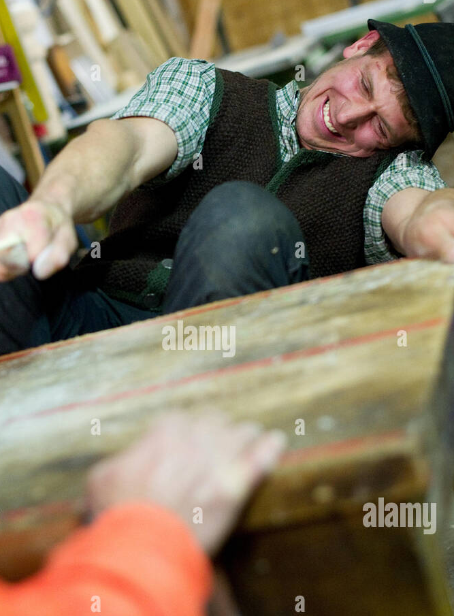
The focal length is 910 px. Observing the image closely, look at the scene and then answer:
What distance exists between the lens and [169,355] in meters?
1.14

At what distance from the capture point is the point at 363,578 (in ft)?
2.42

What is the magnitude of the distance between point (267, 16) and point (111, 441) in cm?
785

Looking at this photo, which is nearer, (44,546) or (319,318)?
(44,546)

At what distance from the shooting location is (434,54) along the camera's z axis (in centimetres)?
196

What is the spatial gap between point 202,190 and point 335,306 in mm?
929

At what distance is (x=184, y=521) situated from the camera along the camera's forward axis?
75 centimetres

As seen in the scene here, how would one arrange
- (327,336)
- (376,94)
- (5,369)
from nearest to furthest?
(327,336) → (5,369) → (376,94)

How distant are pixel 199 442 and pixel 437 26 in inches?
58.5

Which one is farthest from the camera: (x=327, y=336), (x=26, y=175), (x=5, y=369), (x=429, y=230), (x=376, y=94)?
(x=26, y=175)

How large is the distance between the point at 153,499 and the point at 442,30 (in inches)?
60.7

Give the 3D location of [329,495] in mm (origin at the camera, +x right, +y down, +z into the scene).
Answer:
(81, 149, 716)

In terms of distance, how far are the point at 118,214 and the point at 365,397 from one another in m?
1.36

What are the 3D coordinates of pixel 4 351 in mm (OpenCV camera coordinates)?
(-418, 82, 1698)

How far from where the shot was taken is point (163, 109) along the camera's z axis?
1938 millimetres

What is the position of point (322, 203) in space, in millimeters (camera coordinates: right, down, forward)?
(205, -223, 1976)

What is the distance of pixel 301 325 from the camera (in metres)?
1.11

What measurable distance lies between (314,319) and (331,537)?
1.42 feet

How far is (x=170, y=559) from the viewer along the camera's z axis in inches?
28.0

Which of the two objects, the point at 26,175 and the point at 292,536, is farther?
the point at 26,175

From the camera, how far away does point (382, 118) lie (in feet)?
6.56

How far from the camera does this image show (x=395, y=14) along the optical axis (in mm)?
5412
